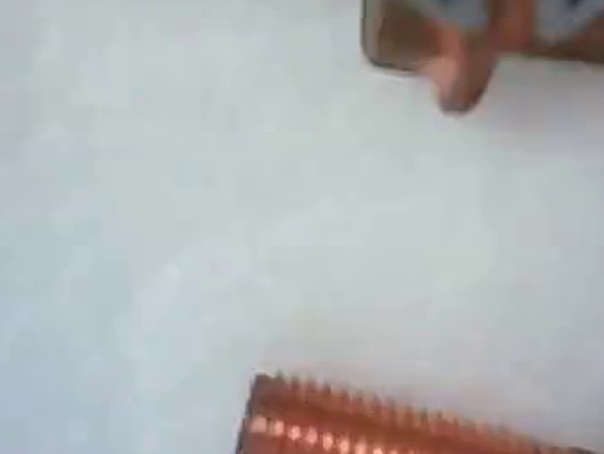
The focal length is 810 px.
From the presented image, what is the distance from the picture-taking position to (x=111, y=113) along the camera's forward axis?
0.528ft

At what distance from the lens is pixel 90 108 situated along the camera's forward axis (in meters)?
0.161

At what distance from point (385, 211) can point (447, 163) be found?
1.6 centimetres

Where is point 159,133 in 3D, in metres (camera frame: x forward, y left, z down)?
(0.161, 0.029, -0.019)

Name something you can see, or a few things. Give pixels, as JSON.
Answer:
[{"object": "loose bolt", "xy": [402, 447]}]

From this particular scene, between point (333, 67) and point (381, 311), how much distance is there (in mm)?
50

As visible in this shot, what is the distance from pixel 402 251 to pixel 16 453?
0.083m

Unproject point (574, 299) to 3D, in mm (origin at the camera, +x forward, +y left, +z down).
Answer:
(161, -52, 14)

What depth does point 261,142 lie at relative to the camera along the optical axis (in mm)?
162

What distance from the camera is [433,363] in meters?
0.157

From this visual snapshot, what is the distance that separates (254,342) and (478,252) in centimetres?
4.7

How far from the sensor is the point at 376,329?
0.517 feet

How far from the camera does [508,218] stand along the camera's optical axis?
162mm

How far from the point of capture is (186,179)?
0.160 meters

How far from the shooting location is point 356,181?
0.162 metres
